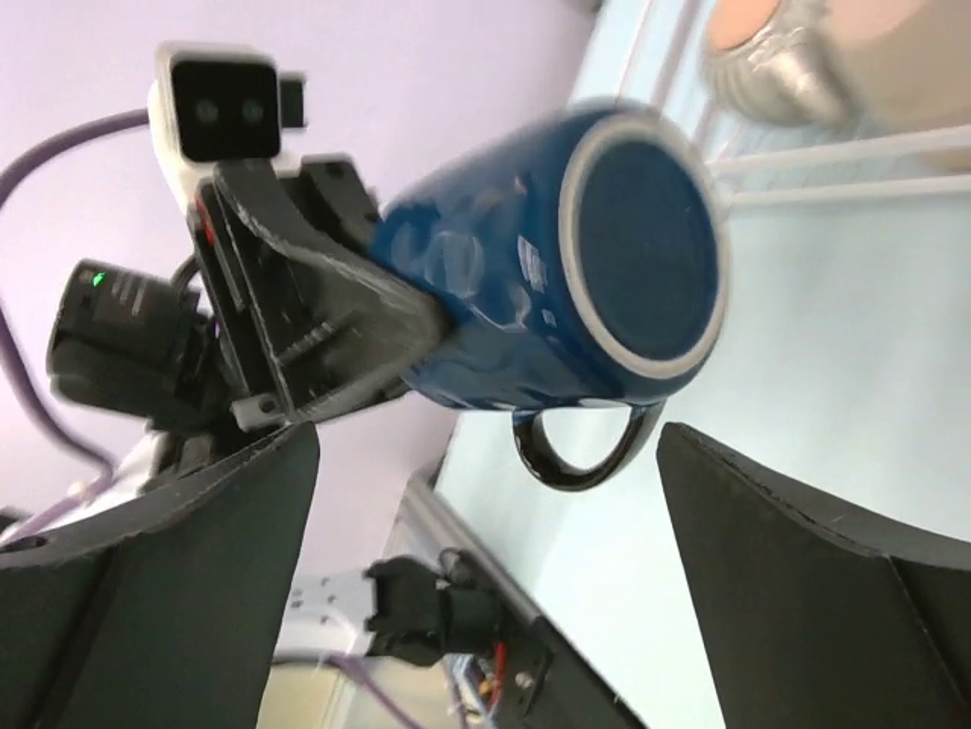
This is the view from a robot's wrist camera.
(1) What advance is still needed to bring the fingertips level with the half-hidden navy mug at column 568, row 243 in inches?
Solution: about 1.1 inches
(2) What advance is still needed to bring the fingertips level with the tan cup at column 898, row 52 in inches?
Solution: about 7.2 inches
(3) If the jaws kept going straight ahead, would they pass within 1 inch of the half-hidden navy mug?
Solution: no
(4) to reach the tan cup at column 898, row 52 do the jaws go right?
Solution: yes
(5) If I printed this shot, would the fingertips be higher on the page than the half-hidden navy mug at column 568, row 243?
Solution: no
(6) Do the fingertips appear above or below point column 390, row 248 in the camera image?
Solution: below
